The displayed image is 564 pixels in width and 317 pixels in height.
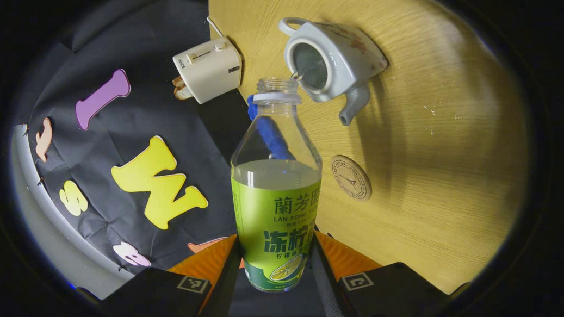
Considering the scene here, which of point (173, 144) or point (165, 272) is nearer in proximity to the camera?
point (165, 272)

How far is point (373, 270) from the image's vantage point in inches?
2.68

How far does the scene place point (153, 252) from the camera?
543 mm

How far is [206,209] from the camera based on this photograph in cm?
57.4

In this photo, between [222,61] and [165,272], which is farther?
[222,61]

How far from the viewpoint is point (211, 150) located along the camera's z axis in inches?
20.95

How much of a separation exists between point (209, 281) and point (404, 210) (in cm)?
25.7

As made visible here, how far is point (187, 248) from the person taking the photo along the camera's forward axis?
1.938 feet

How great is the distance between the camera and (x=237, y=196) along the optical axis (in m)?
0.104

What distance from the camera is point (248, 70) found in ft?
1.311

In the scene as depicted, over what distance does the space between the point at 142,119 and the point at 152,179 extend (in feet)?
0.797

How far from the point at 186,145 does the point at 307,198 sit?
52.6 centimetres

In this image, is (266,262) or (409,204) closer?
(266,262)

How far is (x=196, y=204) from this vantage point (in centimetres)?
55.7

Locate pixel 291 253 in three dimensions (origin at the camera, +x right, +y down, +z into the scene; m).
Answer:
(0.008, 0.075, 0.105)

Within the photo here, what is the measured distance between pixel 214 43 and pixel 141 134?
1.370 ft

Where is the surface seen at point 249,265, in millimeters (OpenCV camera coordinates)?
(-25, 96, 112)

